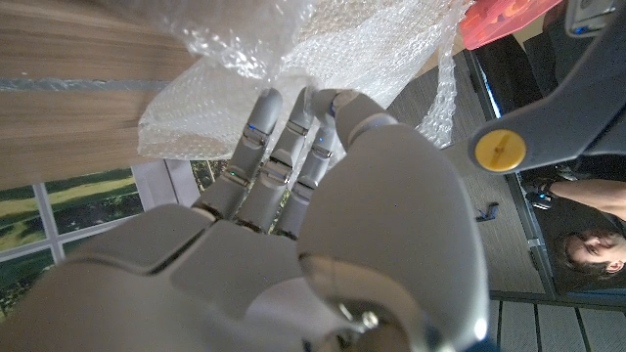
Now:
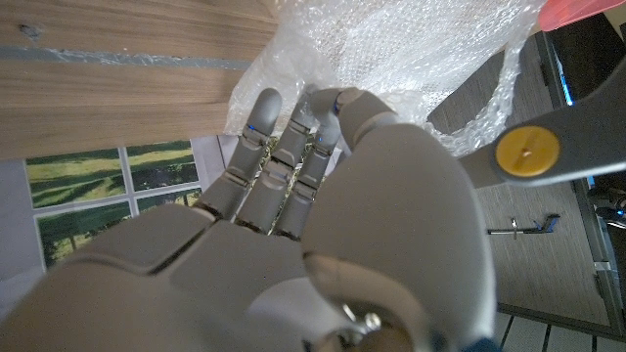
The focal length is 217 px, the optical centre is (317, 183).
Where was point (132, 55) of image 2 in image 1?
[36, 80]
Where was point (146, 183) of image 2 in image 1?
[74, 223]
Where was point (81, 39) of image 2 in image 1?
out of view
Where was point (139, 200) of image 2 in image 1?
[65, 245]
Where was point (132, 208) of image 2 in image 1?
[56, 256]
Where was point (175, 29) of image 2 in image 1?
[92, 51]
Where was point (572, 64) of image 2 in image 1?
[494, 74]
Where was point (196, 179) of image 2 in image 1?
[140, 210]
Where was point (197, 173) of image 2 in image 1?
[141, 204]
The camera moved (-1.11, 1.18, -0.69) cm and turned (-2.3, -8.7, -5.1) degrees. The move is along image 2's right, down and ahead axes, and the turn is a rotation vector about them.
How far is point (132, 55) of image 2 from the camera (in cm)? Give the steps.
Same point in image 1: (36, 80)
Lens distortion: small, but non-square pixels can throw off triangulation
Depth ≈ 21.1 cm
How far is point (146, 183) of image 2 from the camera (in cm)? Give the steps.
Same point in image 1: (74, 223)
Lens distortion: small
Without the rotation = (74, 223) rotated by (2.3, 8.7, 5.1) degrees = (137, 192)
Disparity in x = 137 - 146 = -9 px, too small to triangulate
Depth ≈ 41.9 cm
